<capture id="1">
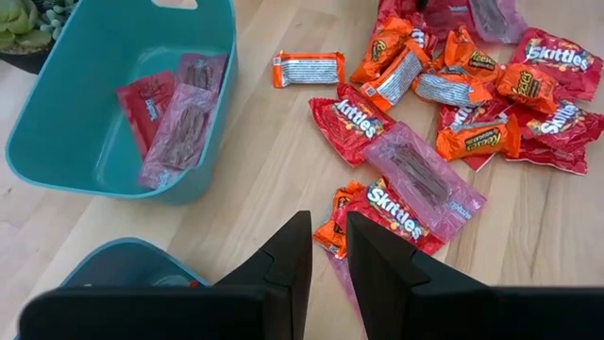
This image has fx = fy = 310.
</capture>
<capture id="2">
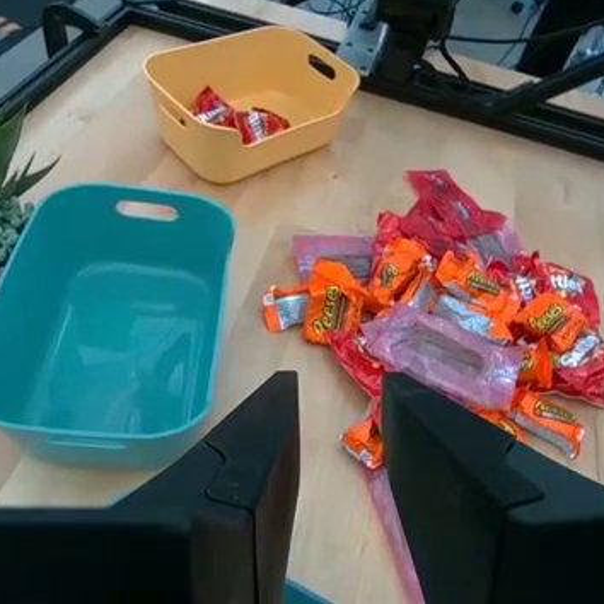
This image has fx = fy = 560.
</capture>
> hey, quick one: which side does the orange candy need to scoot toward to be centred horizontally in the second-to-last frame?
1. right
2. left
2. left
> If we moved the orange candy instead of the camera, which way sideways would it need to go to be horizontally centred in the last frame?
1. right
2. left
2. left
